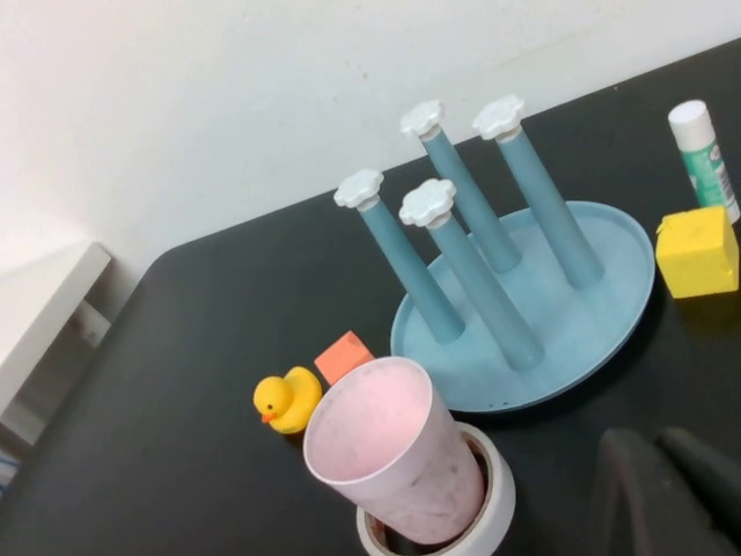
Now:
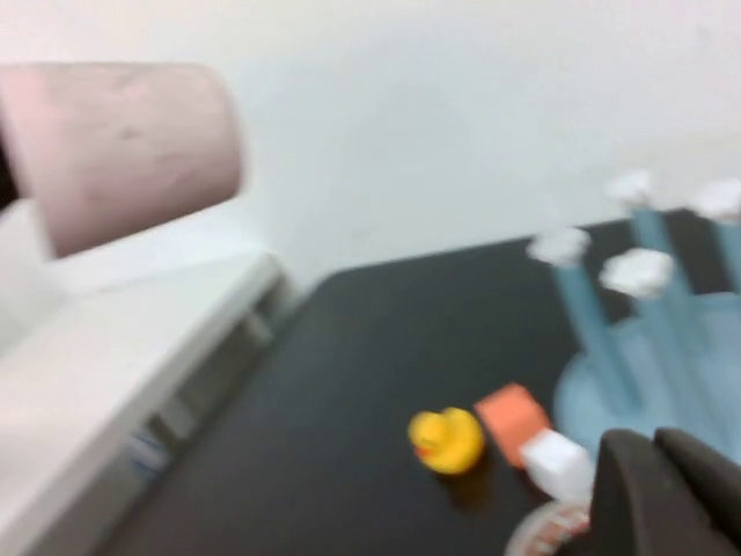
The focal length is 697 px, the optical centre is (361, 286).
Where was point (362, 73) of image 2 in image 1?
[152, 34]
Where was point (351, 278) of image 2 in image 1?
[184, 253]
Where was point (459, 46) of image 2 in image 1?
out of view
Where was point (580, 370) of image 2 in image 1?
[404, 308]
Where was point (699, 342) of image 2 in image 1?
[509, 261]
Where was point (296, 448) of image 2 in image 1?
[145, 440]
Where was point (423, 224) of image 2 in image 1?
[249, 186]
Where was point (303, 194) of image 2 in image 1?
[117, 171]
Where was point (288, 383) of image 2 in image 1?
[130, 374]
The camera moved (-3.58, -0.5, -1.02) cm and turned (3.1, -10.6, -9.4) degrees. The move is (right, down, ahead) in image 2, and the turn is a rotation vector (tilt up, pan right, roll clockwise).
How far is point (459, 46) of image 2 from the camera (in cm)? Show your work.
Match in image 1: out of view, so can't triangulate
Depth by eye: about 68.7 cm
